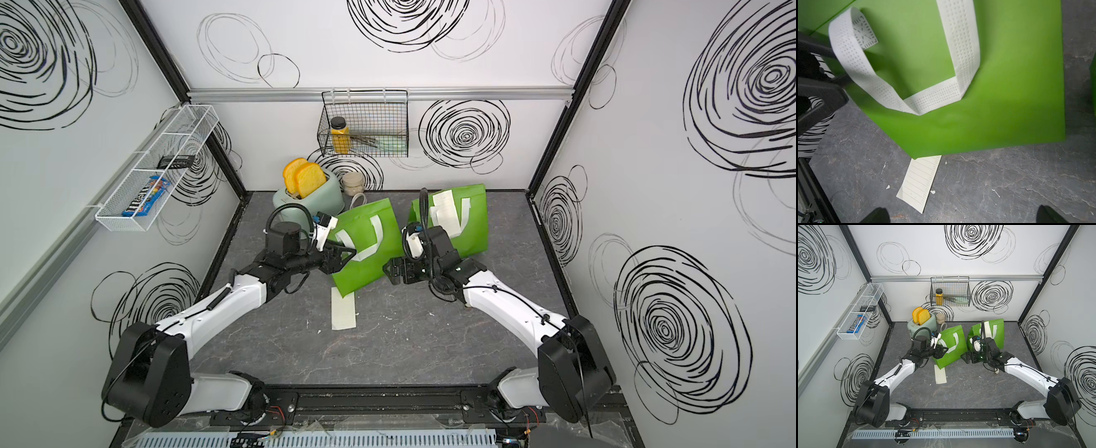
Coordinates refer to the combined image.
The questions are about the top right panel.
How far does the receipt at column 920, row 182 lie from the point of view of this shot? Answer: 30.6 cm
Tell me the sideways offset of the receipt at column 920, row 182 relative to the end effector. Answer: Left 8.3 cm
